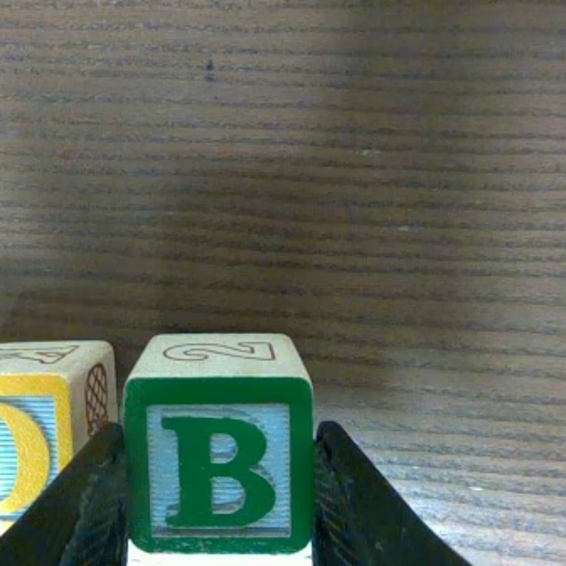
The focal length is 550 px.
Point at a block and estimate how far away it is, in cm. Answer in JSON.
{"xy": [218, 391], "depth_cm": 8.3}
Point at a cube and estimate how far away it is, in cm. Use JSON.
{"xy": [9, 408], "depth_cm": 9.4}
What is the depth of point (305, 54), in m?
0.12
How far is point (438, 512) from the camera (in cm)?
11.8
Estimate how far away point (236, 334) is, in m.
0.11
